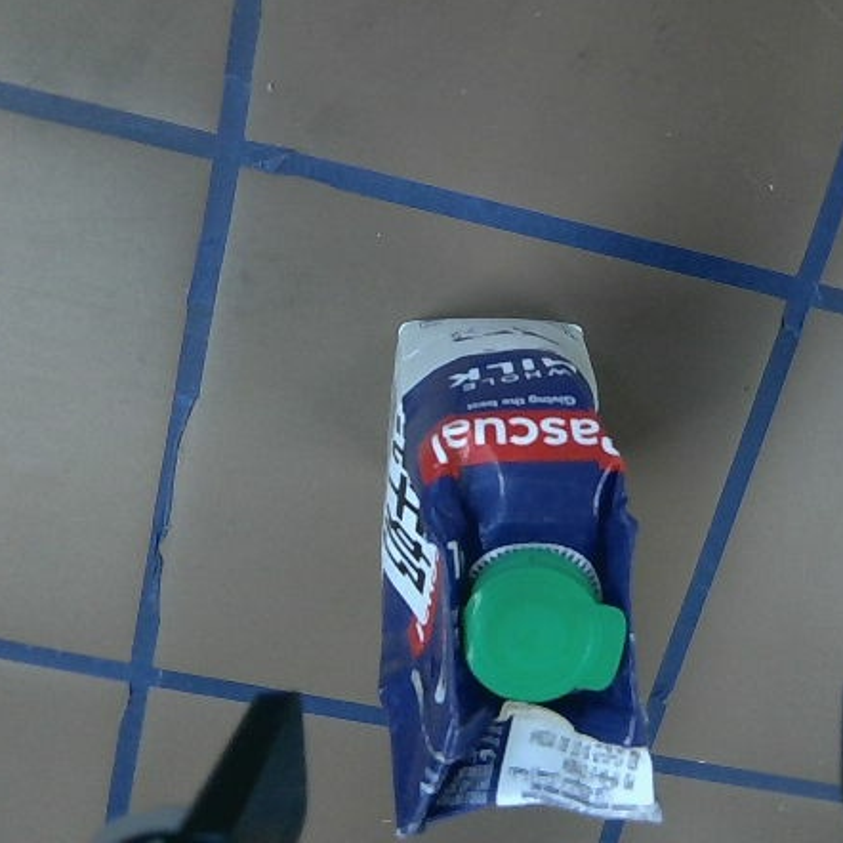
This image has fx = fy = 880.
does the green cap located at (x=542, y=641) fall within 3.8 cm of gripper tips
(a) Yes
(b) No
(a)
